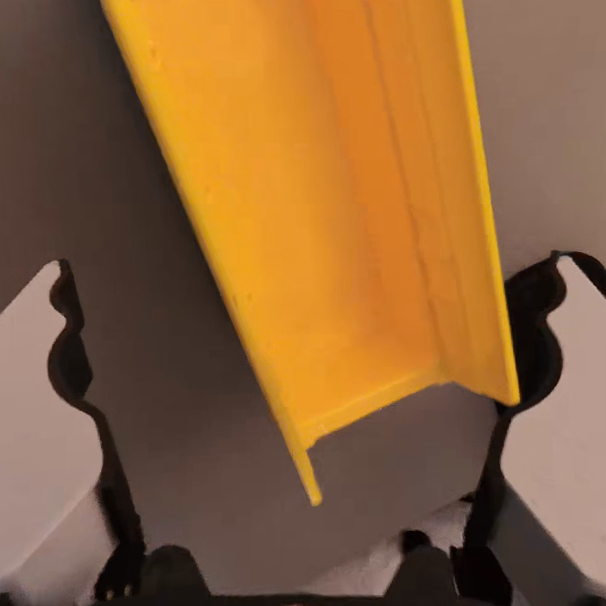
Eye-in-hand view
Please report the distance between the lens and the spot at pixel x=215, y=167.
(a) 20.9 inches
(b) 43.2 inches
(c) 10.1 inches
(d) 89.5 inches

c

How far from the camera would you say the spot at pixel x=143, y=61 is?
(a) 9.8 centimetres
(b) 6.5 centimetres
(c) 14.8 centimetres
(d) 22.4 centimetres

c

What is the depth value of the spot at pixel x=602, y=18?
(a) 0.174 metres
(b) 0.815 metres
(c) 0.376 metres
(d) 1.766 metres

c

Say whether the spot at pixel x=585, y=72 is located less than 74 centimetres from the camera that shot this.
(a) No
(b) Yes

b

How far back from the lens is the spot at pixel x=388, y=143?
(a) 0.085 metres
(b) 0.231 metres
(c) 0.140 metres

b

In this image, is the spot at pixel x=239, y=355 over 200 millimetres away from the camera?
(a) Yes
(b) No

a

